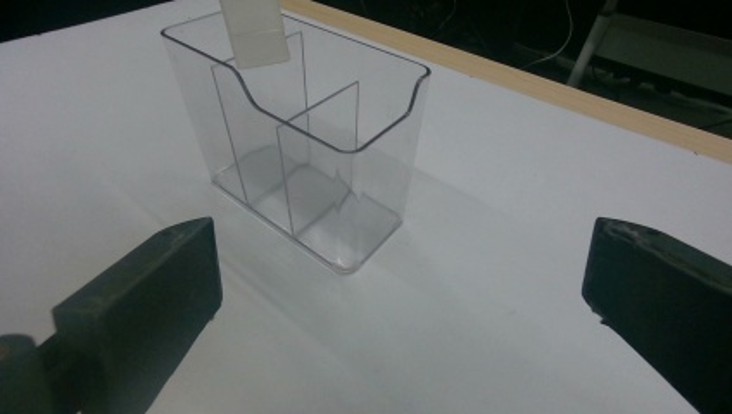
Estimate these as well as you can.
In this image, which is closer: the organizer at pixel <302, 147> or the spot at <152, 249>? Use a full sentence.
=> Of the organizer at pixel <302, 147> and the spot at <152, 249>, the one in front from the camera's view is the spot at <152, 249>.
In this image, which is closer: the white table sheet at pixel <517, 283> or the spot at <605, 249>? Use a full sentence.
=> Of the white table sheet at pixel <517, 283> and the spot at <605, 249>, the one in front from the camera's view is the spot at <605, 249>.
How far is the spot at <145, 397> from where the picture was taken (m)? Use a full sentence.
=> The estimated depth of the spot at <145, 397> from the camera is 0.063 metres.
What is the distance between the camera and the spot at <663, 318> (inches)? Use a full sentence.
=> From where the picture was taken, the spot at <663, 318> is about 2.6 inches away.
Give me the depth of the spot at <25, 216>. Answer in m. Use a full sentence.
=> The camera is separated from the spot at <25, 216> by 0.233 metres.
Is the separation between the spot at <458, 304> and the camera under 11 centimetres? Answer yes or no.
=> no
